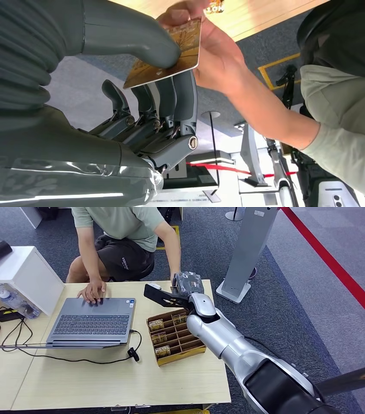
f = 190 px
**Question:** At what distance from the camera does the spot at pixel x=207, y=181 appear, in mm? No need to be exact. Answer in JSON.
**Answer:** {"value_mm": 885}

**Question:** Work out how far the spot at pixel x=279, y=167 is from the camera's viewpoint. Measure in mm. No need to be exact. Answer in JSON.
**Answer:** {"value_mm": 1217}

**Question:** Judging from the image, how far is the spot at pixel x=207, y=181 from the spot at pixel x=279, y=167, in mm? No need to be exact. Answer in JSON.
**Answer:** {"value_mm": 603}

